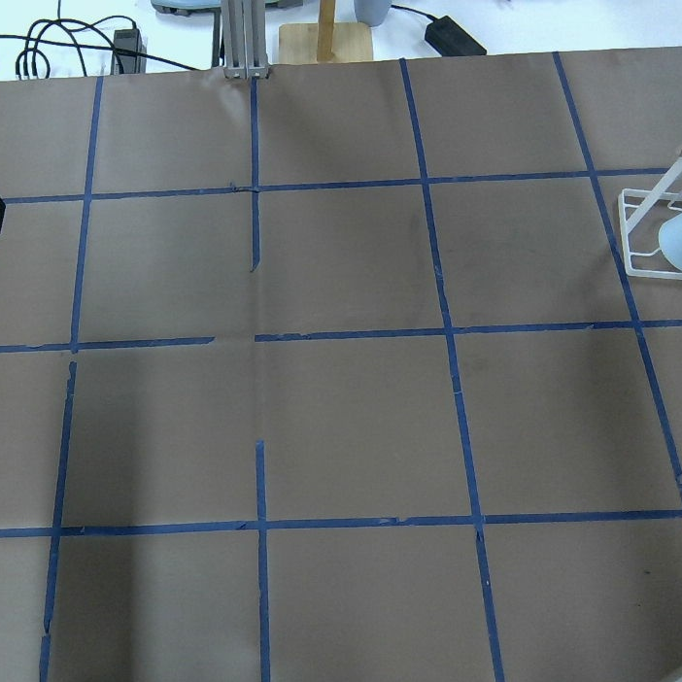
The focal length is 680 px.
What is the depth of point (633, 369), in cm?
83.7
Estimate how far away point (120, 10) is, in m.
1.27
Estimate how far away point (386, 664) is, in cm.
71.6
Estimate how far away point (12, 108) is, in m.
1.08
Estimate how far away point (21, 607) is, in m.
0.76
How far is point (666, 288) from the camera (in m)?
0.88
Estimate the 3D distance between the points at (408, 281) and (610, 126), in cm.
40.2
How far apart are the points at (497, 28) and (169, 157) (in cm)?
64.8
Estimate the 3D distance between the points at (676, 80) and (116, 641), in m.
1.11
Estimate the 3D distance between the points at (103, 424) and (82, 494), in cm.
8.9
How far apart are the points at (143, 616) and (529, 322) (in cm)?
59.4
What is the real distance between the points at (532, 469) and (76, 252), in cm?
65.7
